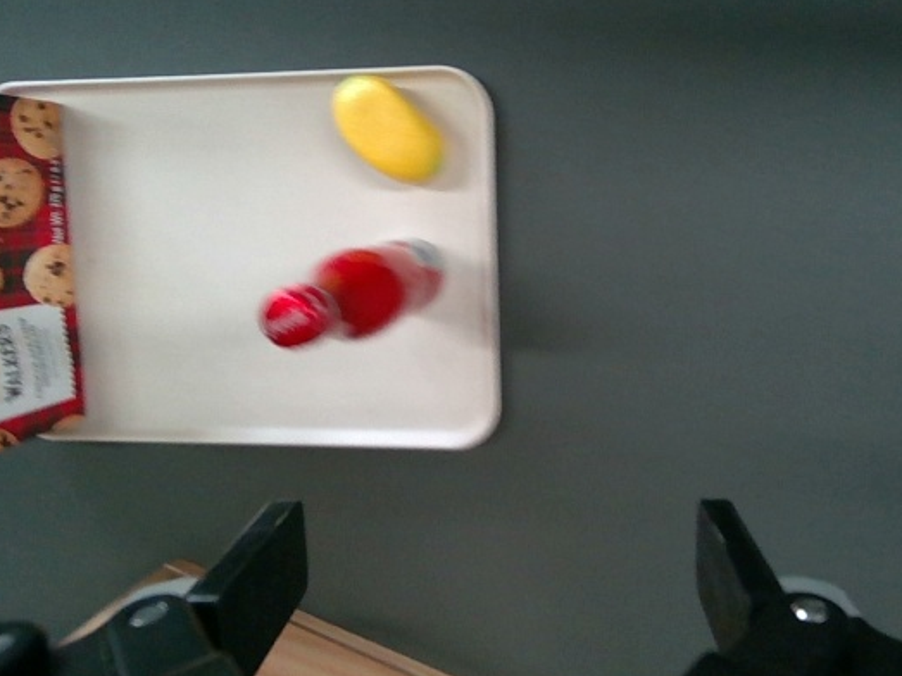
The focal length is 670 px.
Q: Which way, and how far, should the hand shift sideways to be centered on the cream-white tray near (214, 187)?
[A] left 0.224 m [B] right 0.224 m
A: A
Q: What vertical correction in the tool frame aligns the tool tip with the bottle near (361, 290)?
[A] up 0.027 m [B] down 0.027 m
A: A
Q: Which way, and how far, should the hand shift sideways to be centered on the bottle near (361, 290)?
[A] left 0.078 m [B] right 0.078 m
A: A
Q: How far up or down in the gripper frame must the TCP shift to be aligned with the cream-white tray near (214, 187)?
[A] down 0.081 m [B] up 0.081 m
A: B
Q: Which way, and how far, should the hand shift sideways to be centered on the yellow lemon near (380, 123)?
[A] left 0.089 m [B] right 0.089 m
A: A
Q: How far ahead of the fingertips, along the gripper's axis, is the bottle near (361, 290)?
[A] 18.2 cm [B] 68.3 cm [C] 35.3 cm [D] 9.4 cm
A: A
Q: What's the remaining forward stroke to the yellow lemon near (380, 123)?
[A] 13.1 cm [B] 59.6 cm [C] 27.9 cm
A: C
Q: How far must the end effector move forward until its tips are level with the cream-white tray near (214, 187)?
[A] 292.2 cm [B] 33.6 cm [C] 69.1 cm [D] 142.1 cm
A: B
